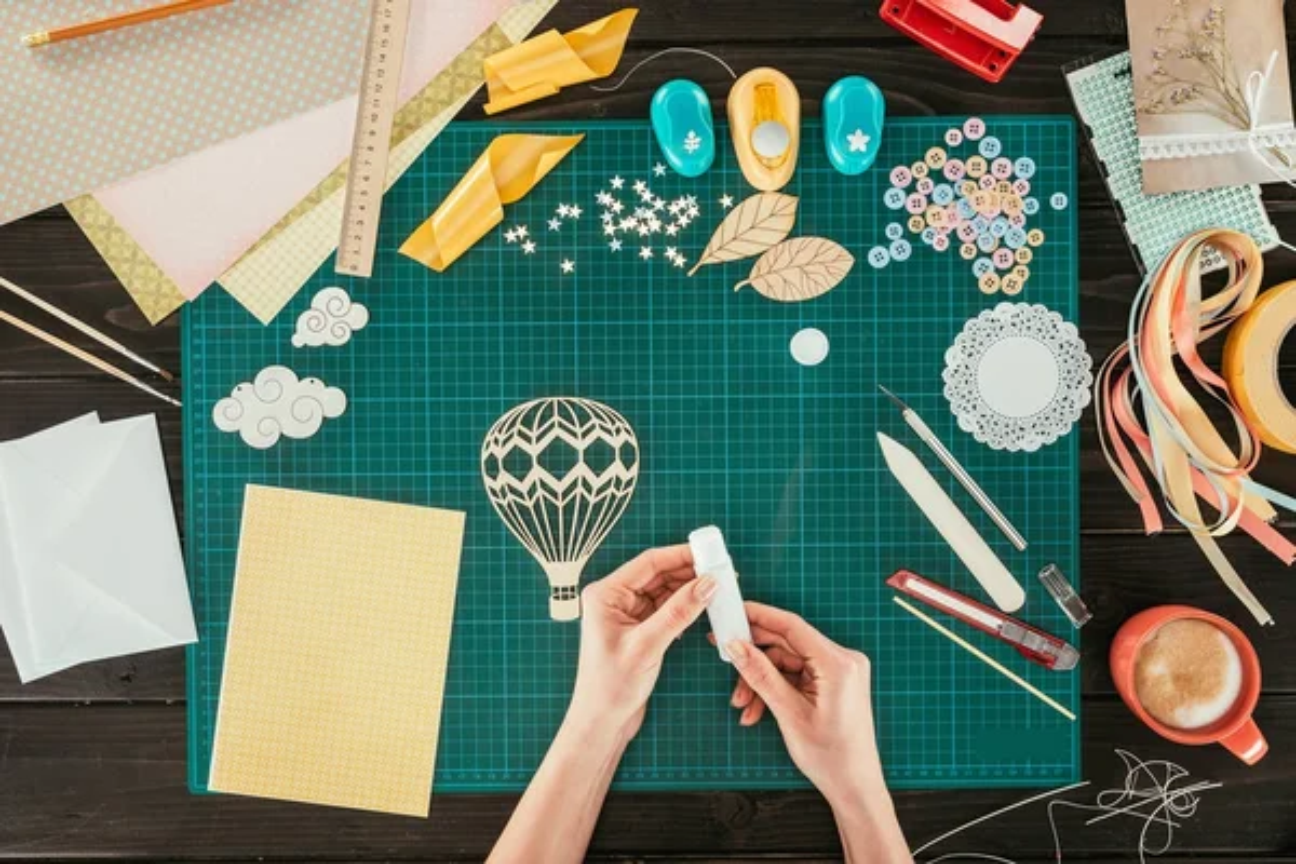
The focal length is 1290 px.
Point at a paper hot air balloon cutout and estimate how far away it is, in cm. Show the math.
Pixel: (560, 484)
Edge pixels: (560, 398), (564, 618)
Apparent size = √((564 - 560)² + (618 - 398)²) = 220 px
Real size ≈ 14.8 cm
Distance = focal length · real size / apparent size = 1290 · 14.8 / 220 = 86.8 cm
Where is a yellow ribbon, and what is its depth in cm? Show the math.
Pixel: (484, 195)
Edge pixels: (415, 260), (584, 137)
Apparent size = √((584 - 415)² + (260 - 137)²) = 209 px
Real size ≈ 13.8 cm
Distance = focal length · real size / apparent size = 1290 · 13.8 / 209 = 85.2 cm
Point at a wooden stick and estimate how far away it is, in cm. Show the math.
Pixel: (988, 659)
Edge pixels: (893, 597), (1074, 718)
Apparent size = √((1074 - 893)² + (718 - 597)²) = 218 px
Real size ≈ 14.7 cm
Distance = focal length · real size / apparent size = 1290 · 14.7 / 218 = 87.0 cm
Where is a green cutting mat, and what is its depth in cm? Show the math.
Pixel: (690, 448)
Edge pixels: (184, 383), (1072, 513)
Apparent size = √((1072 - 184)² + (513 - 383)²) = 897 px
Real size ≈ 60.2 cm
Distance = focal length · real size / apparent size = 1290 · 60.2 / 897 = 86.6 cm
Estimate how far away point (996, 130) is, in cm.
85.4
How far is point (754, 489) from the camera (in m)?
0.864
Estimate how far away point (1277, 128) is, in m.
0.839
